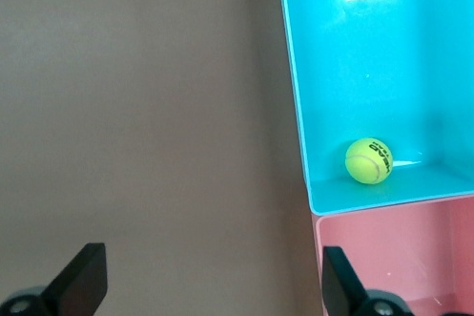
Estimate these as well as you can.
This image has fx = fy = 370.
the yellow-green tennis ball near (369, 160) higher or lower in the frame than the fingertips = Higher.
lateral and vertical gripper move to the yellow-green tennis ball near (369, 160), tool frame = Right 19.2 cm and down 3.8 cm.
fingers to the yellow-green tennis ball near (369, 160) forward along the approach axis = 34.7 cm.
